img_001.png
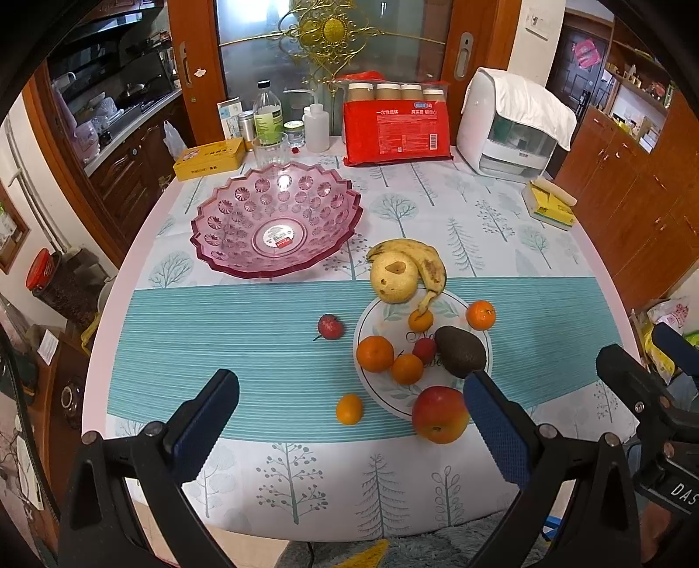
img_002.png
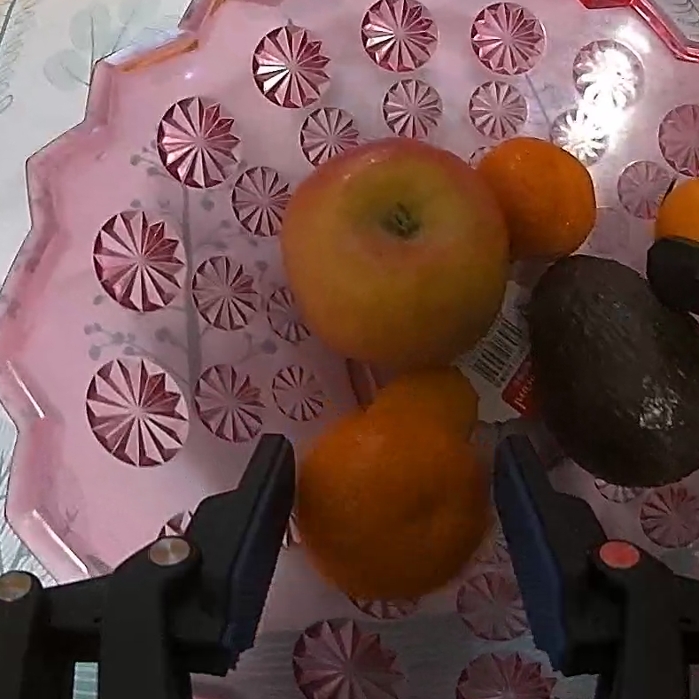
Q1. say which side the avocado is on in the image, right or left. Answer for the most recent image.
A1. right

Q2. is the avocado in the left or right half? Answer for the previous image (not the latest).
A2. right

